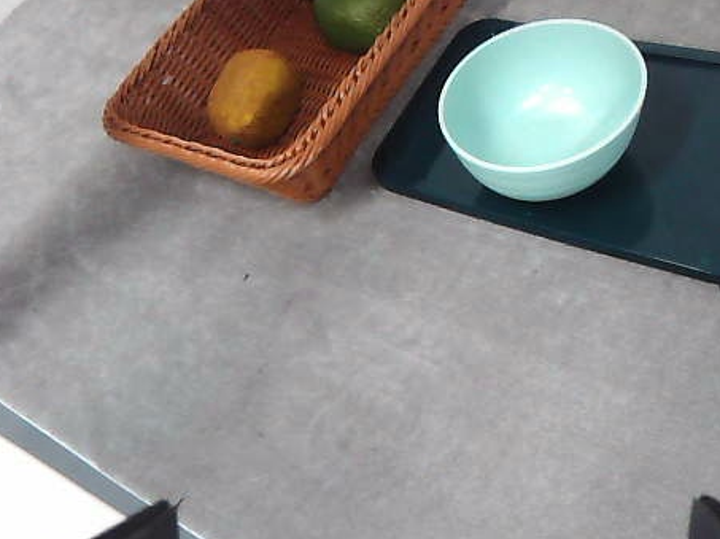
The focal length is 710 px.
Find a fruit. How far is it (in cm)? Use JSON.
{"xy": [256, 93], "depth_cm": 50.2}
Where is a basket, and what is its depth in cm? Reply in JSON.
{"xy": [250, 8], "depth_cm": 57.6}
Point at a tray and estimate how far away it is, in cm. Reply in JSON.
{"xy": [701, 196], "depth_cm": 41.9}
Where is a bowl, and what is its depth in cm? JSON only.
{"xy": [539, 108], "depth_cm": 46.9}
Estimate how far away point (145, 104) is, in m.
0.532
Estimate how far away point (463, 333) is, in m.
0.420
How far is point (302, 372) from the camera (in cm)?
43.6
